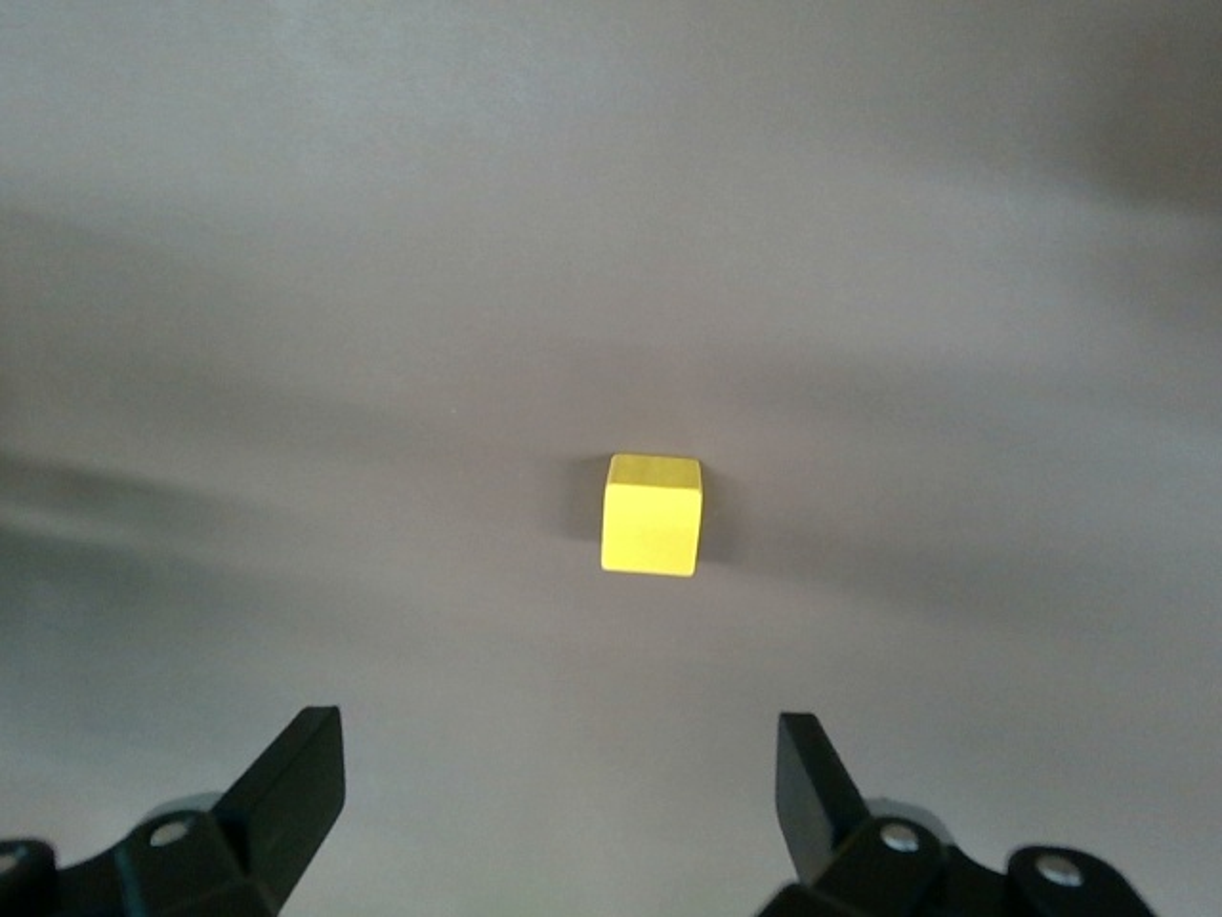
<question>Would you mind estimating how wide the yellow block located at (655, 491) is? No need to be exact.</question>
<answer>Somewhere near 5 centimeters.</answer>
